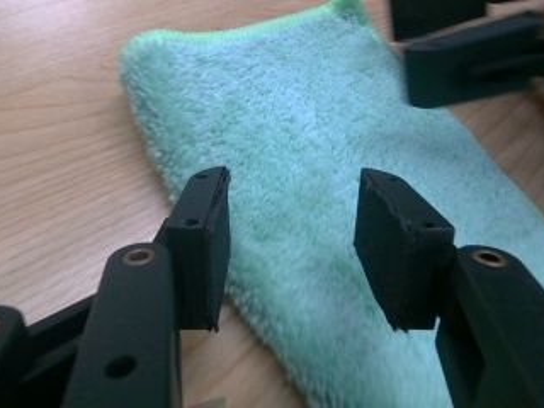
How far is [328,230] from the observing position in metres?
0.113

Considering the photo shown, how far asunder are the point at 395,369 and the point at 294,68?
11.1 cm

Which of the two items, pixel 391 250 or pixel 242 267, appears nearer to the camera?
pixel 391 250

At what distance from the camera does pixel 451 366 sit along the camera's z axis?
66 millimetres

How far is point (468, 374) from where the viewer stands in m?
0.063

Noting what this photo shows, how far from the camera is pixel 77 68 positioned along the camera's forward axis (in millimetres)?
137

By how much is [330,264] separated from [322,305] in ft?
0.040

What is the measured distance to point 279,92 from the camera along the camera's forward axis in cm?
13.8

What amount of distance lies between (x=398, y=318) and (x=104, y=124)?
113 mm

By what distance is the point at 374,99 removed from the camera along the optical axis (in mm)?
154

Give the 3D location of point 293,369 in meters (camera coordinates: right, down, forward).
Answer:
(0.006, 0.043, 0.096)

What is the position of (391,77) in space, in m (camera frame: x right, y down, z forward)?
(0.053, -0.056, 0.164)

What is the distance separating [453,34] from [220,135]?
8.1 centimetres

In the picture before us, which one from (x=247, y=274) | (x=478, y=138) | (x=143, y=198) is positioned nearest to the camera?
(x=247, y=274)

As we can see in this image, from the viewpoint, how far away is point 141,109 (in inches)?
4.20

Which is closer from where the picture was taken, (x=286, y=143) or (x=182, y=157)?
(x=182, y=157)

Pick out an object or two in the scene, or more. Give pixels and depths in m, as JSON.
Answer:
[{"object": "towel", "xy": [310, 170], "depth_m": 0.125}]

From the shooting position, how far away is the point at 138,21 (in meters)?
0.155
